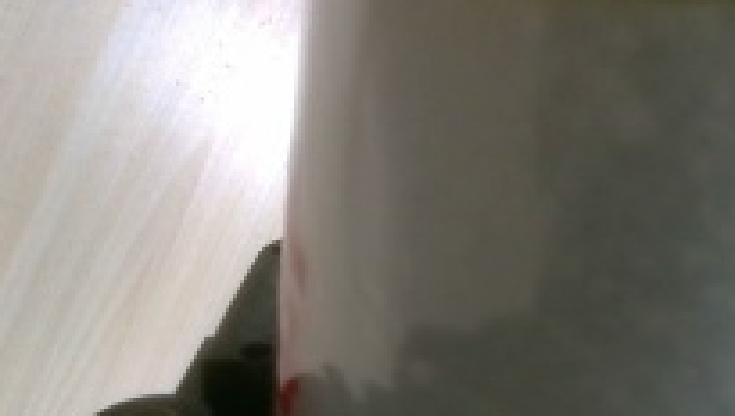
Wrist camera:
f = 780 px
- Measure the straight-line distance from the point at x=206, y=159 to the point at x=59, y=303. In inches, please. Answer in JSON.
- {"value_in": 3.0}
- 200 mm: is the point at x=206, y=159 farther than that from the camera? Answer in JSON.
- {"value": true}
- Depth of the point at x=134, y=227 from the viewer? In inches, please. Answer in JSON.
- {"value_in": 11.0}
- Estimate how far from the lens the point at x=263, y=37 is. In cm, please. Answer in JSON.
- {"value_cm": 30.2}
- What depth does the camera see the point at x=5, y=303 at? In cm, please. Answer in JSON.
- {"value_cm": 23.8}
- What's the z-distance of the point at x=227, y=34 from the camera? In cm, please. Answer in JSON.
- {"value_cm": 28.1}
